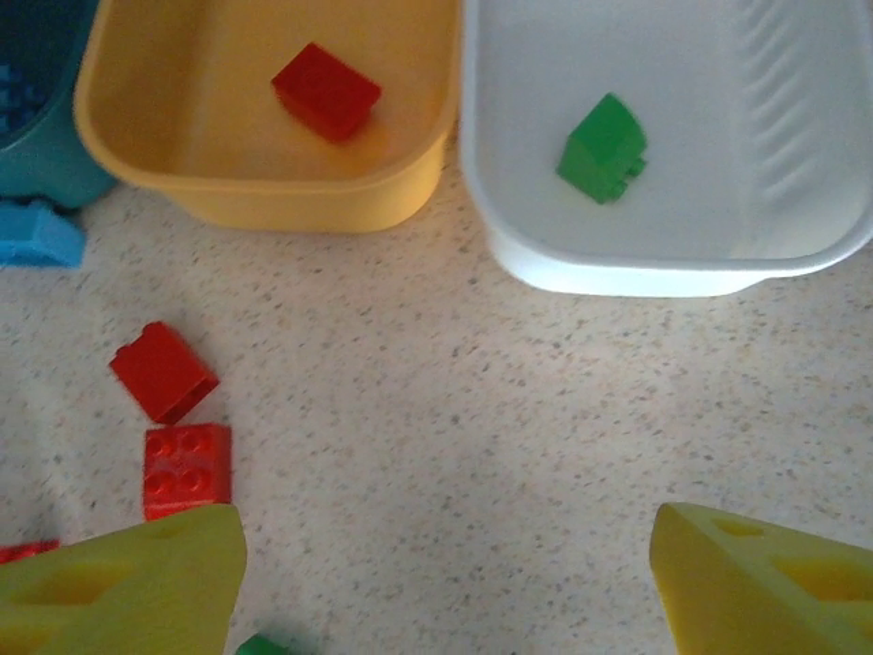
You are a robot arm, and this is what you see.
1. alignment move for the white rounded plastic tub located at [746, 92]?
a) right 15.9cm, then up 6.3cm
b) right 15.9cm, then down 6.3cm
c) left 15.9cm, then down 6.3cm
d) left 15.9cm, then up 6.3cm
a
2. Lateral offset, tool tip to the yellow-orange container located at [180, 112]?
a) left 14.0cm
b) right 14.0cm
a
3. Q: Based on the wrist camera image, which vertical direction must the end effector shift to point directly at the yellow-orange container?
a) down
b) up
b
